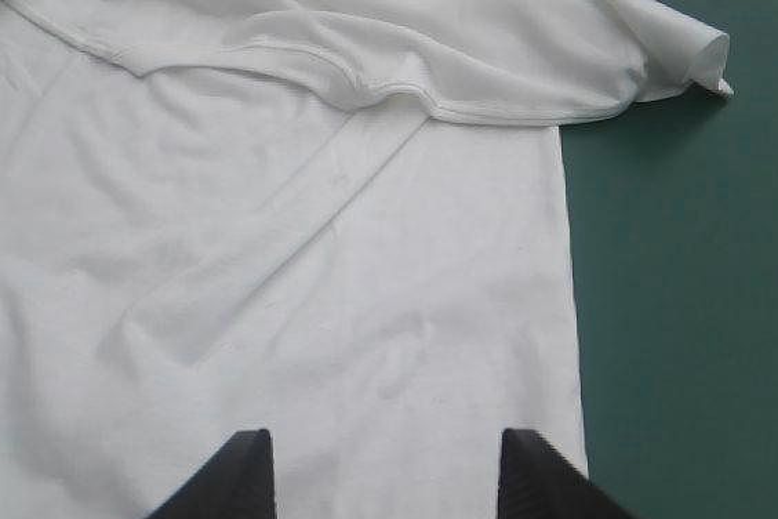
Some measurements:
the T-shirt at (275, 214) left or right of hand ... Left.
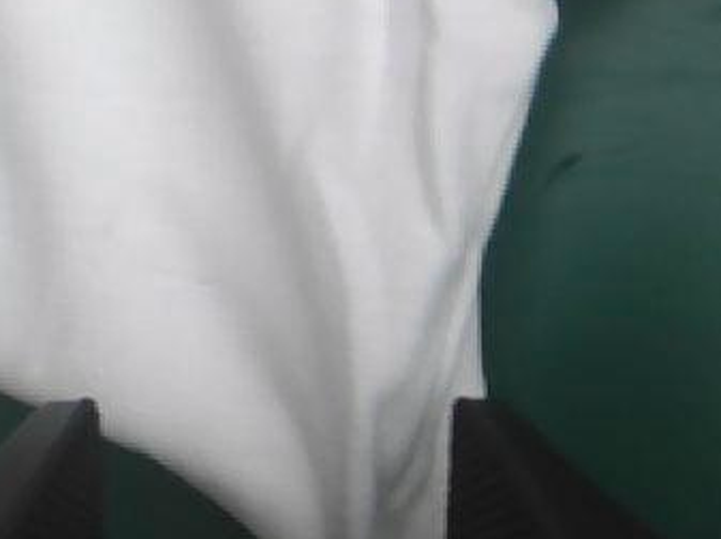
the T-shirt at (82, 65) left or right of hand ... Left.
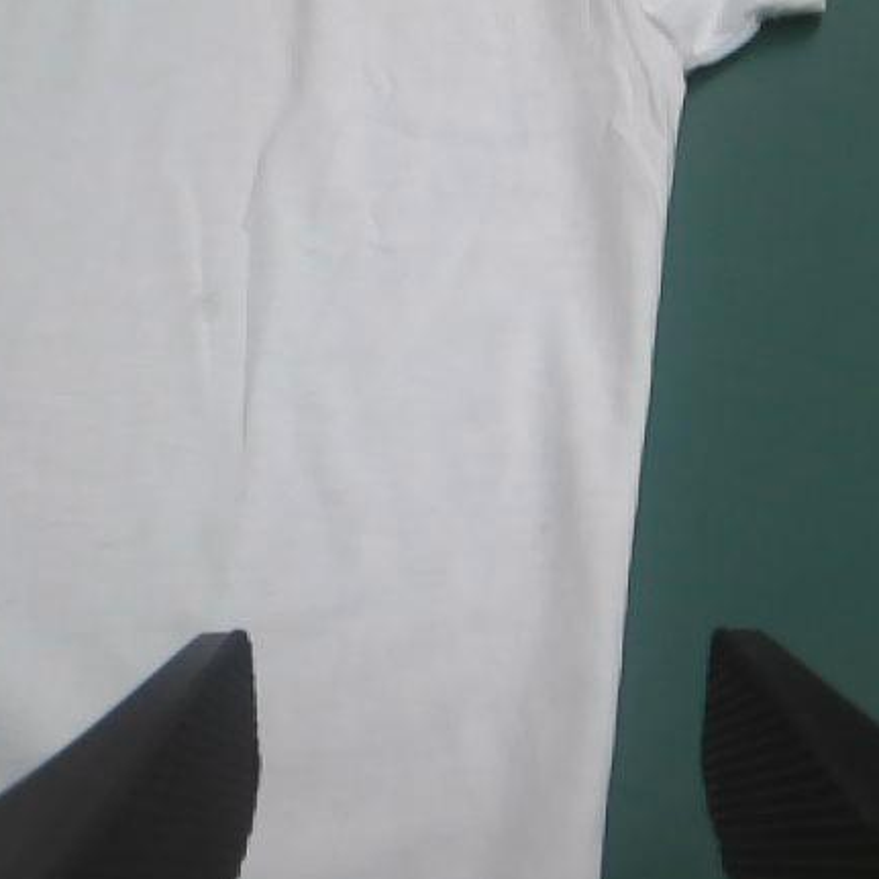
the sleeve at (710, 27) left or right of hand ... Right.
